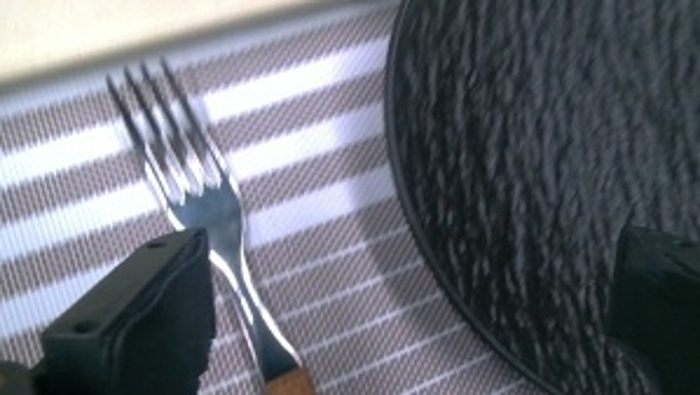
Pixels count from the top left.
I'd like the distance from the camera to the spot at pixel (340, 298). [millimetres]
Approximately 168 millimetres.
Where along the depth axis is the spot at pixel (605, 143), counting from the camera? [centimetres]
That's 18.2 centimetres.
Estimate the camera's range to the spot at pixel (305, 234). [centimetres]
It's 17.1 centimetres away.
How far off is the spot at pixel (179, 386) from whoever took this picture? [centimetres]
I'd estimate 8.2 centimetres.
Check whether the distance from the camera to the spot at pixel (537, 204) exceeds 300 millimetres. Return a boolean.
False
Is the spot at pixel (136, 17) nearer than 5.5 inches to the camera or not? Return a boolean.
False
